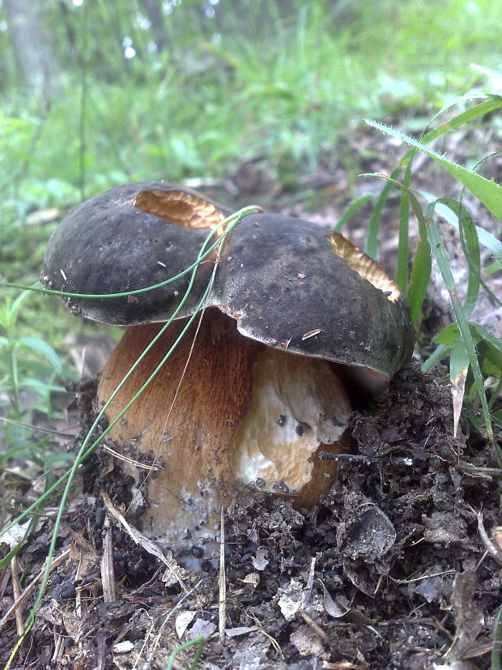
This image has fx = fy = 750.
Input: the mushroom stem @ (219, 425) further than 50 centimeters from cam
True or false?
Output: false
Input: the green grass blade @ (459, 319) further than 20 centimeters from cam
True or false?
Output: true
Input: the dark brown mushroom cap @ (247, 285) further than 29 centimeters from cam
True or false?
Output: false
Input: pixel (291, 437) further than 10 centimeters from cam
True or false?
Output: true
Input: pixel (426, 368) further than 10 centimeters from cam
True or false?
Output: true
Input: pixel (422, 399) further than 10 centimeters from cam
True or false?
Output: true
